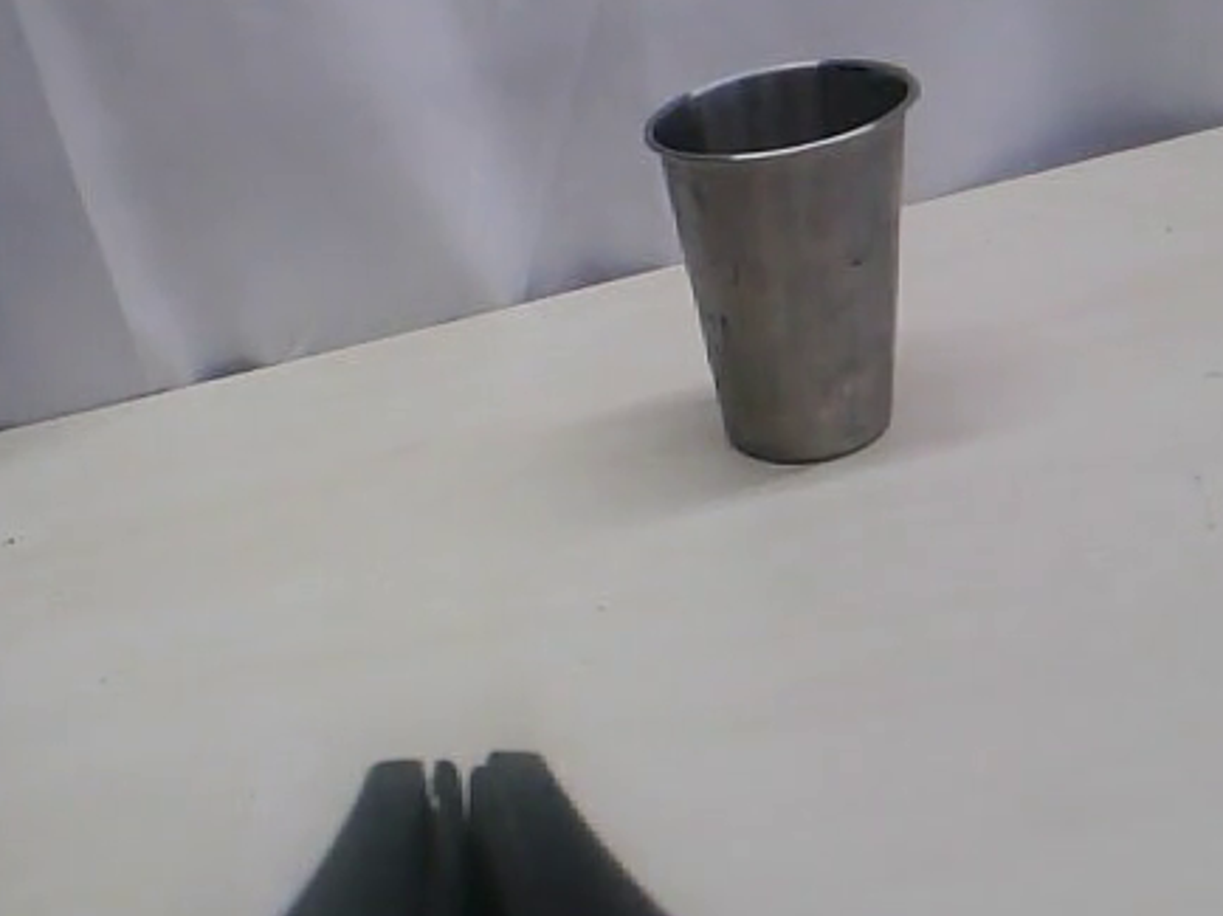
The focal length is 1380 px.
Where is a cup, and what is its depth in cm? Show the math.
Location: (793, 255)
Opposite edges: (781, 69), (781, 463)
Size in the image = 463 - 69 = 394 px
True size ≈ 14.3 cm
Depth = focal length · true size / size in the image = 1380 · 14.3 / 394 = 50.1 cm
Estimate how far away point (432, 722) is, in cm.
43.3
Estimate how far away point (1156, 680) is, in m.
0.38
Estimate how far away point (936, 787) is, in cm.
36.4
